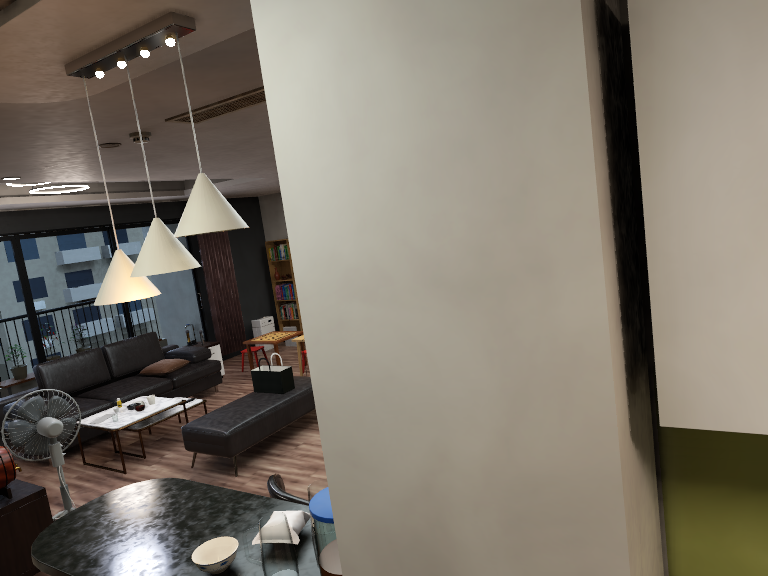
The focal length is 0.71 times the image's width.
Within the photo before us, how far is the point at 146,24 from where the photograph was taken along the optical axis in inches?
59.85

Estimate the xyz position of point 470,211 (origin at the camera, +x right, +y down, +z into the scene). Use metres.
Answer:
(0.142, -0.126, 0.901)

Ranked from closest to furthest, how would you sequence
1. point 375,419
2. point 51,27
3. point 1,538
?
point 375,419 → point 51,27 → point 1,538

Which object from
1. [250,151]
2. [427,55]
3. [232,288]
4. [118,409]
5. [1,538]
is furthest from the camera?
[232,288]

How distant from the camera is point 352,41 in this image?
95.8 cm

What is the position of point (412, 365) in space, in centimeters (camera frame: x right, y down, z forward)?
(5.3, 14.4, 101.6)

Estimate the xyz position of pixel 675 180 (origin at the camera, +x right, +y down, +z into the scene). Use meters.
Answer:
(0.421, -0.155, 0.790)

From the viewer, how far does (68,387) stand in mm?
6076

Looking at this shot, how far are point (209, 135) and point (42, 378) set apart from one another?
13.300 feet

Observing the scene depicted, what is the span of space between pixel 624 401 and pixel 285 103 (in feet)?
2.675

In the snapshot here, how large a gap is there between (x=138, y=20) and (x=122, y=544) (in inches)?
66.62

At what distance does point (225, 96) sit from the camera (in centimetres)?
256.1

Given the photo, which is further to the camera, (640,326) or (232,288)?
(232,288)

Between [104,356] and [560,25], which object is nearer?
[560,25]

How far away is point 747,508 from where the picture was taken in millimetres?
1109

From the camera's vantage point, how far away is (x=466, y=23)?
0.848 m

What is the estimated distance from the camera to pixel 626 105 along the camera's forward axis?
1.082 m

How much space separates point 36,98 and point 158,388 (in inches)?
188.16

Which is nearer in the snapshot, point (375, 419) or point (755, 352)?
point (755, 352)

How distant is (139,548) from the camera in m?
1.865

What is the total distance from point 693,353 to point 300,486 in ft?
12.564

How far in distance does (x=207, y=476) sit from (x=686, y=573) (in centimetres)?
414.6

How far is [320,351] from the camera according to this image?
1.127 meters
